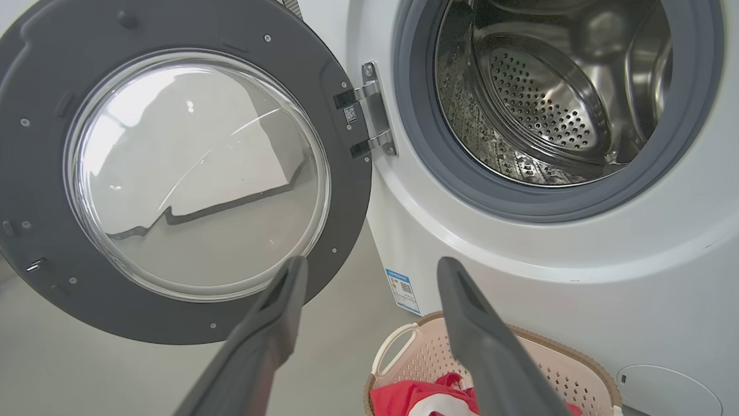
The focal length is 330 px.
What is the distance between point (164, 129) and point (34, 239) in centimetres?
16.7

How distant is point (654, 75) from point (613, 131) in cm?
10.2

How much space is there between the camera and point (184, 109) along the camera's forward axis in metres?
0.34

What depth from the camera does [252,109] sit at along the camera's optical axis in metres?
0.38

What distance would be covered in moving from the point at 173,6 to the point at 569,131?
0.65m

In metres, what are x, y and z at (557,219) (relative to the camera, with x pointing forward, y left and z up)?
(0.381, -0.217, -0.014)

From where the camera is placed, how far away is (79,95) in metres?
0.30

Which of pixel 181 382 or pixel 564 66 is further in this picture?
pixel 181 382

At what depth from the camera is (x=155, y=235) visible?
1.161 feet

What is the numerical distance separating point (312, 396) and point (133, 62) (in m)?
0.56

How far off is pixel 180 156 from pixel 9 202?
15.8 cm

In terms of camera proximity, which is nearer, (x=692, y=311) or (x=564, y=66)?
(x=692, y=311)

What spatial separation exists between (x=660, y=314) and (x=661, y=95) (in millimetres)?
357

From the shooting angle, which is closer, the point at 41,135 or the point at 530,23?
the point at 41,135

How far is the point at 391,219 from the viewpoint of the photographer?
568mm

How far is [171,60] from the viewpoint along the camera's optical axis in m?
0.33

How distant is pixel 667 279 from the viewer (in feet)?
1.03

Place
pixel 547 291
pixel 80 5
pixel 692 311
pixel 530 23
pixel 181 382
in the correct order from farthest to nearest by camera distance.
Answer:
pixel 181 382, pixel 530 23, pixel 547 291, pixel 692 311, pixel 80 5

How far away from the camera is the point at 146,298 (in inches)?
14.36

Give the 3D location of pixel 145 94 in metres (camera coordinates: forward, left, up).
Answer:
(0.322, 0.226, 0.115)

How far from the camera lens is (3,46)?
266mm

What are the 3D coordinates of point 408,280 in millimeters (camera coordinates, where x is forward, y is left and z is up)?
(631, -74, -138)

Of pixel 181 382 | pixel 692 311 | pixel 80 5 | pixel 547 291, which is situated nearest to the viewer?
pixel 80 5
